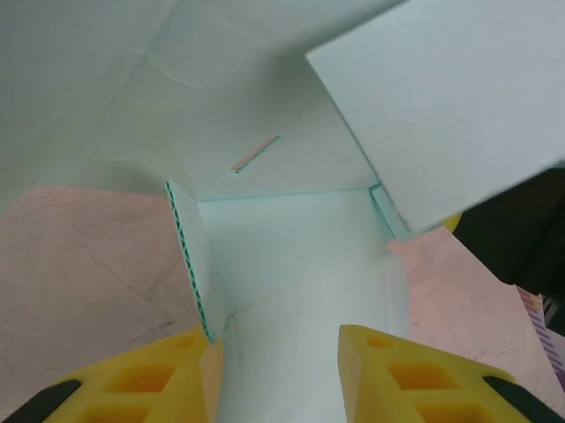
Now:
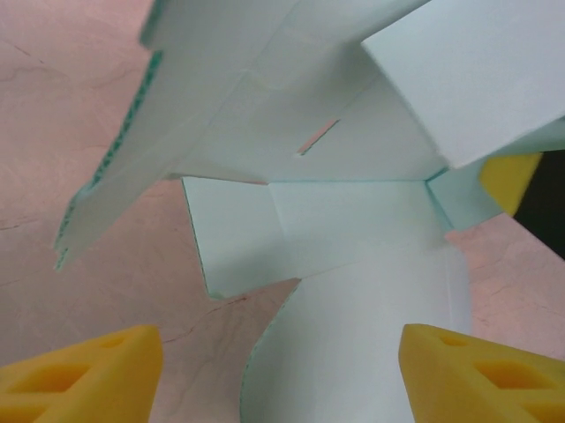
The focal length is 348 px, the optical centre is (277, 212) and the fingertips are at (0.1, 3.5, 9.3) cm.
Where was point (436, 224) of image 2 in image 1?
[379, 234]
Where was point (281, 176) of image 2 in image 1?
[213, 195]
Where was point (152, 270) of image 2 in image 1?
[53, 298]
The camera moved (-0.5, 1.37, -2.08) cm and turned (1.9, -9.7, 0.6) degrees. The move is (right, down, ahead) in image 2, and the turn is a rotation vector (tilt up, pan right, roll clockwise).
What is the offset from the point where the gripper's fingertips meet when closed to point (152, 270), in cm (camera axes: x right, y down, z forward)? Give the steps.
In image 1: (53, 298)
Lens distortion: small
Without the rotation = (53, 298) rotated by (-1.9, 9.7, -0.6) degrees = (128, 304)
Disparity in y = 304 - 270 = 34 px
Pixels from centre = 304 - 212 = 92 px
Depth = (focal length * move down - pixels from centre * move ahead) / disparity = (348 * 1.37 - 92 * (-2.08)) / 34 = (476.76 - (-191.36)) / 34 = 668.12 / 34 = 19.7 cm
Right of the camera = (x - centre x) * depth / focal length = (152 - 277) * 19.7 / 348 = -7.1 cm
Down from the camera = (y - centre y) * depth / focal length = (270 - 212) * 19.7 / 348 = 3.3 cm
From the fingertips = (right, down, depth) - fingertips = (-7.1, 3.3, 19.7) - (0.1, 3.5, 9.3) = (-7.2, -0.2, 10.4) cm
Would closing now pinch that exact spot? no
